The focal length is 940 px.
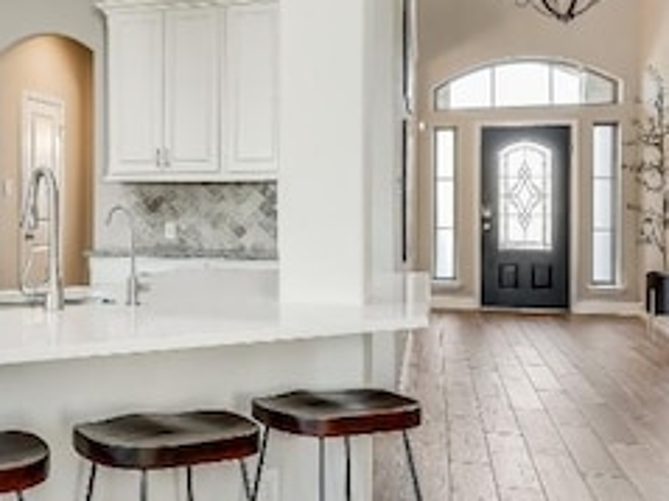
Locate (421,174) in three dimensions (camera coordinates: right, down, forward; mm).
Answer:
(897, -853, 10878)

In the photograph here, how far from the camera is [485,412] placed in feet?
18.4

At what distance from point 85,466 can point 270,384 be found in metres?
0.57

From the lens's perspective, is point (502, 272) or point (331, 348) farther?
point (502, 272)

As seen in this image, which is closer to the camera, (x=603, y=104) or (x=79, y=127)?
(x=79, y=127)

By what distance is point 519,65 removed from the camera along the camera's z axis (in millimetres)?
10919

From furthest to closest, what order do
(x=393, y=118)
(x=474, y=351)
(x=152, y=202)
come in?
(x=474, y=351) > (x=152, y=202) > (x=393, y=118)

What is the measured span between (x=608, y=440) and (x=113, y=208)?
3154 millimetres

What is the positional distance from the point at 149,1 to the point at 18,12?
1.13 metres

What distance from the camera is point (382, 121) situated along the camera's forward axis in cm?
467

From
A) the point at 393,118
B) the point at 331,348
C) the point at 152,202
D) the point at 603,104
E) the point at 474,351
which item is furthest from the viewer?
the point at 603,104

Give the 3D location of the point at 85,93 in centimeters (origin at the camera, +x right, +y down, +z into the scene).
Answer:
(-219, -138, 801)

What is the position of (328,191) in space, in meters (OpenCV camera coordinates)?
(-0.03, -0.17, 2.71)

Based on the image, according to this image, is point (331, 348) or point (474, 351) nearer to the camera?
point (331, 348)

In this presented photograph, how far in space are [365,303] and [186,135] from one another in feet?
10.5

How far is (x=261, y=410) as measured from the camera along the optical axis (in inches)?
93.2

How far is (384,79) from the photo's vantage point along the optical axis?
4.89 meters

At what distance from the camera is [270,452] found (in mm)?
2683

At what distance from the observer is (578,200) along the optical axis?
10.9 meters

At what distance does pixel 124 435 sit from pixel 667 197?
844 cm

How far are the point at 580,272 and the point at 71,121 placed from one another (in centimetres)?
585

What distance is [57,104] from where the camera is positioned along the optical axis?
293 inches

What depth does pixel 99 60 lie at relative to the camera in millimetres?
5991
